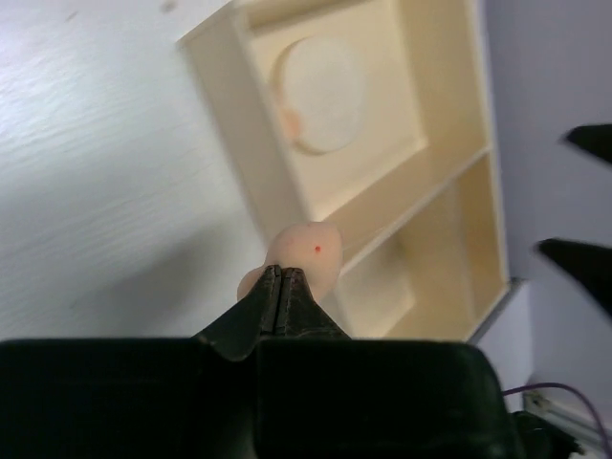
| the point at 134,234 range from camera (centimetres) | 23.2 |
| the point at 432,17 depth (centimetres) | 32.8 |
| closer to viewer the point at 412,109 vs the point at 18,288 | point at 18,288 |
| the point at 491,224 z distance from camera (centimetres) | 39.2 |
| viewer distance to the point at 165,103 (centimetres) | 23.2 |
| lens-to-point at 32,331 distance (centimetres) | 20.6 |
